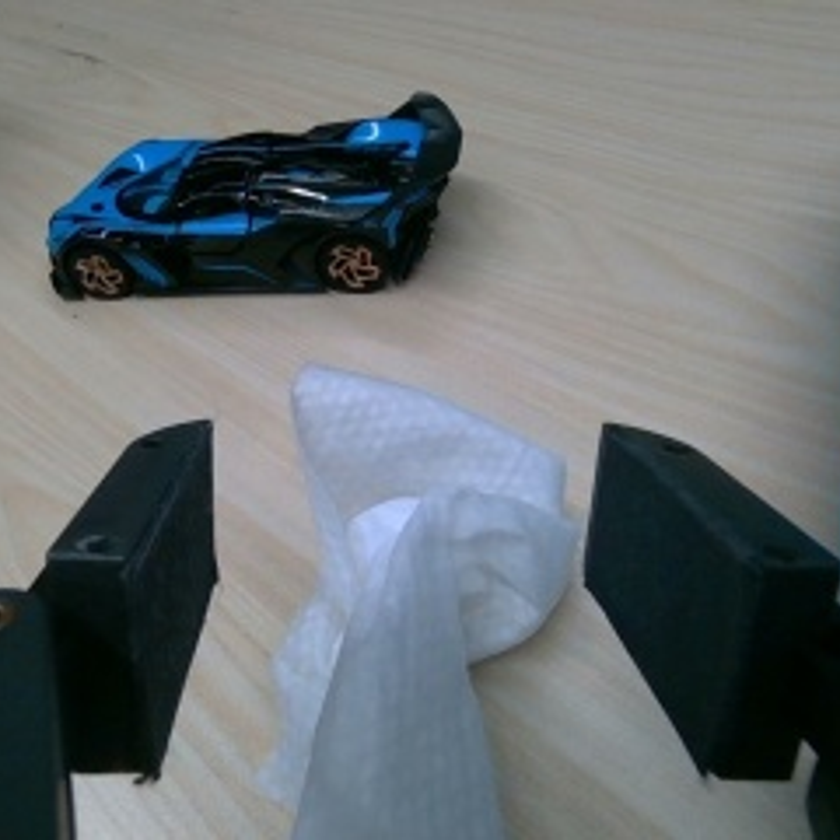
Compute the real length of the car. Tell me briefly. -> It's 0.132 metres long.
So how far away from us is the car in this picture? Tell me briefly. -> 0.239 metres or so.
